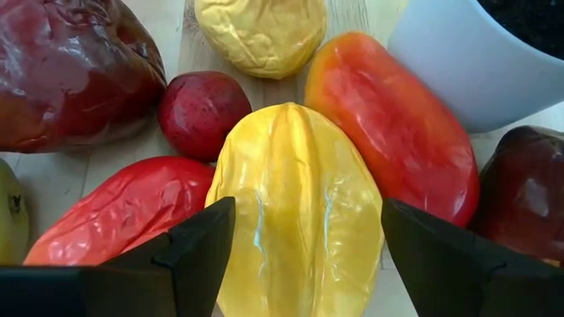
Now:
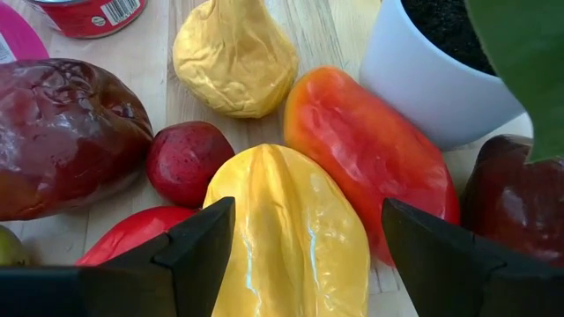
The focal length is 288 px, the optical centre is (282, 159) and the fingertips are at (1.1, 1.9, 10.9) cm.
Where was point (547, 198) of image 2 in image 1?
out of view
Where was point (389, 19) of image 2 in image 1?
out of view
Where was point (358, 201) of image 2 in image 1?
[380, 172]
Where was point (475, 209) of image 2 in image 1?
[493, 196]
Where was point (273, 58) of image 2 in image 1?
[305, 14]
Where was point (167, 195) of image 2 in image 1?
[179, 144]
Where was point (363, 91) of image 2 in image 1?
[394, 61]
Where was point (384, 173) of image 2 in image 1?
[411, 147]
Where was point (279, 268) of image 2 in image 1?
[292, 228]
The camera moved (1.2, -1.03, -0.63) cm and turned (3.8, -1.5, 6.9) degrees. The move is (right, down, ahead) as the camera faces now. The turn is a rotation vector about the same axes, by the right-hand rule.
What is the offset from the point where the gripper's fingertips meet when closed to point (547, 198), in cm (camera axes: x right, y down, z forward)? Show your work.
Match in image 1: out of view, so can't triangulate
Depth by eye ≈ 11.8 cm
Right of the camera = (x − centre x) × depth / focal length = (547 − 282) × 11.8 / 288 = 10.9 cm
Down from the camera = (y − centre y) × depth / focal length = (198 − 159) × 11.8 / 288 = 1.6 cm
From the fingertips = (right, down, depth) − fingertips = (10.9, 1.6, 11.8) − (1.1, 1.9, 10.9) = (9.8, -0.3, 0.9) cm
Would the fingertips close on that exact spot? no
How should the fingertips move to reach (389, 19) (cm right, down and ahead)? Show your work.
Match in image 1: out of view, so can't triangulate
Depth by eye ≈ 13.0 cm
Right of the camera = (x − centre x) × depth / focal length = (389 − 282) × 13.0 / 288 = 4.8 cm
Down from the camera = (y − centre y) × depth / focal length = (19 − 159) × 13.0 / 288 = -6.3 cm
From the fingertips = (right, down, depth) − fingertips = (4.8, -6.3, 13.0) − (1.1, 1.9, 10.9) = (3.7, -8.2, 2.1) cm
Would the fingertips close on that exact spot? no
